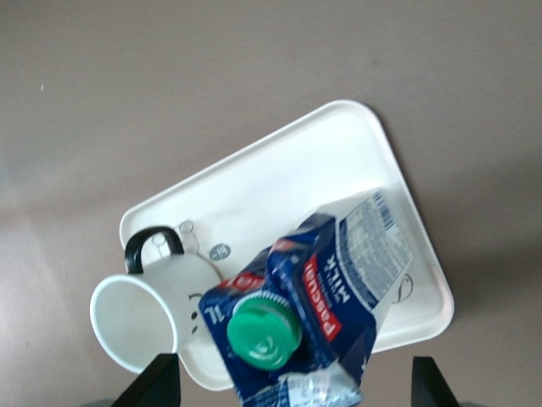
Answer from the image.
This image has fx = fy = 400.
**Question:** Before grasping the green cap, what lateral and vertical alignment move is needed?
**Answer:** Left by 1.6cm; up by 1.5cm

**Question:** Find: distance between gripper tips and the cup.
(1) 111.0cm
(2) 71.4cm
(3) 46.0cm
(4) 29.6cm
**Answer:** 4

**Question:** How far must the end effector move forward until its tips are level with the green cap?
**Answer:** 0.5cm

